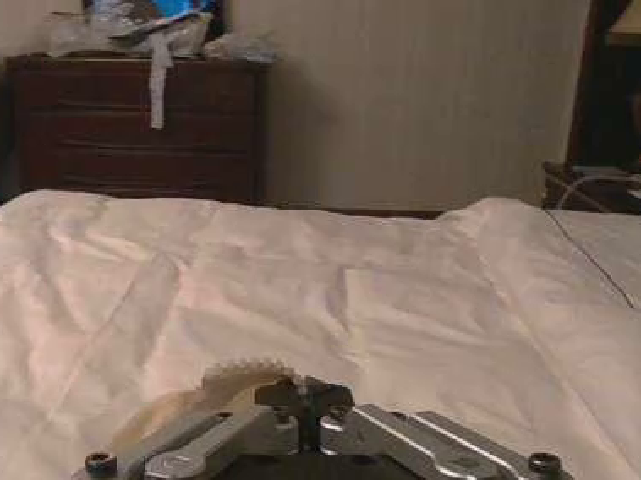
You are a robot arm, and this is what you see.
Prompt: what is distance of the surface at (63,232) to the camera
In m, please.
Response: 1.36

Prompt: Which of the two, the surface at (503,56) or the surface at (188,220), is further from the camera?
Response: surface at (503,56)

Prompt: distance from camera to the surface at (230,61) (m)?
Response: 2.93

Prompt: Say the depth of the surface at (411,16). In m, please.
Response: 3.41

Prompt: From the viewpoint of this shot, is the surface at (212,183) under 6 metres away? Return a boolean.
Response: True

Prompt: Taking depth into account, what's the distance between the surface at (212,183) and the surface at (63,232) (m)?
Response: 1.75

